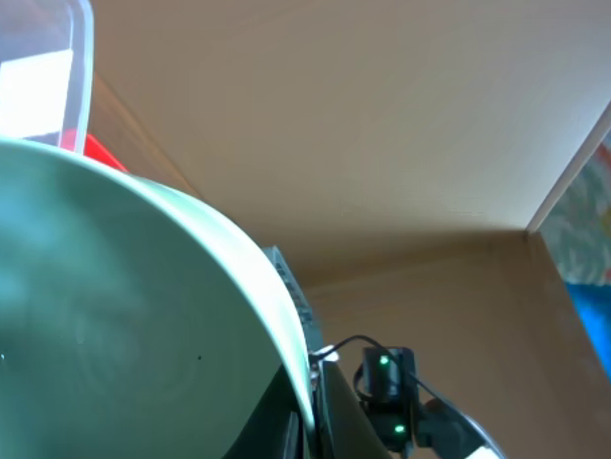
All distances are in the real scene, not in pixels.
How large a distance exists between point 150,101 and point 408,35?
0.352 m

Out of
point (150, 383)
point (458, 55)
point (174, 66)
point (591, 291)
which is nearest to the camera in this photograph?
point (150, 383)

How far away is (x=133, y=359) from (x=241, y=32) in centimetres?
47.4

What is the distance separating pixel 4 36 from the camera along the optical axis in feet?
1.158

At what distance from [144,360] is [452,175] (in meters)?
0.837

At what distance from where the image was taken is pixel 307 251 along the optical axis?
110.2 cm

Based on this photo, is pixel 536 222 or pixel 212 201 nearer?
pixel 212 201

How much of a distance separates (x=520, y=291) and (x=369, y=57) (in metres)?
0.888

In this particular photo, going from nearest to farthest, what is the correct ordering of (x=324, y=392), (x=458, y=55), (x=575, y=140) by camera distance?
(x=324, y=392) → (x=458, y=55) → (x=575, y=140)

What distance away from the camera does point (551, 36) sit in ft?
1.929

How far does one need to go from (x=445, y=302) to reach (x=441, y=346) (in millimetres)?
124

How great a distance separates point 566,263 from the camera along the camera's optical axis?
2699 millimetres

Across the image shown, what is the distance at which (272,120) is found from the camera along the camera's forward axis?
2.164 feet

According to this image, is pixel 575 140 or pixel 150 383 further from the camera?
pixel 575 140

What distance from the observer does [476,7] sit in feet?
1.736

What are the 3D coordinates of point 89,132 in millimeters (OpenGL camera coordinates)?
(-244, 110, -492)

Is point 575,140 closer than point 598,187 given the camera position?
Yes

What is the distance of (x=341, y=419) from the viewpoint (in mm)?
66

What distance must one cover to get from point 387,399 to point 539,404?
726 mm

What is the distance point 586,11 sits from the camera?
1.827 ft

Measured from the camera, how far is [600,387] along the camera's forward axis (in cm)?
104.3

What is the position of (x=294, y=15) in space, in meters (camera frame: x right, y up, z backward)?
(-0.013, 0.250, -0.505)

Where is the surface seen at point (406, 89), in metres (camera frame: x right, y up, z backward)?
(0.150, 0.208, -0.641)
